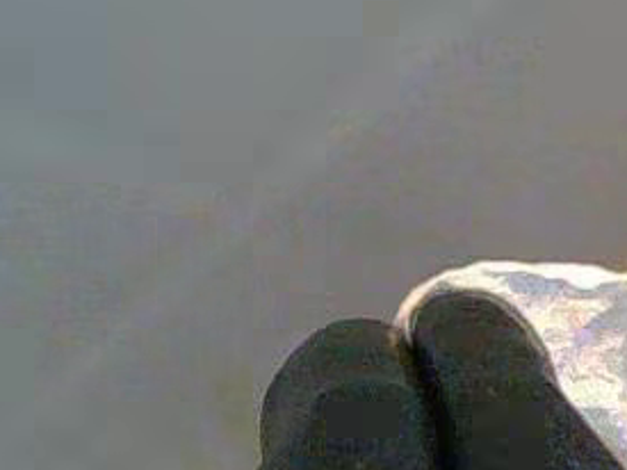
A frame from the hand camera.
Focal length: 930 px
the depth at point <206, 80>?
~19 centimetres

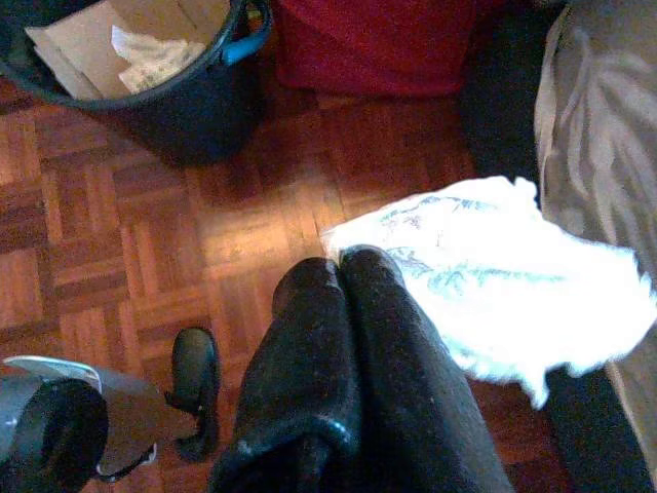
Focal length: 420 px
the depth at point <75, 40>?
~53 centimetres

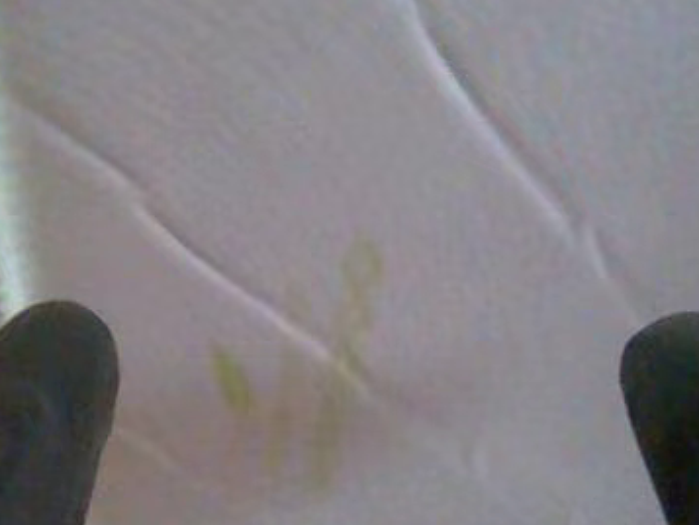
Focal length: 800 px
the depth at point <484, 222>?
~27 centimetres

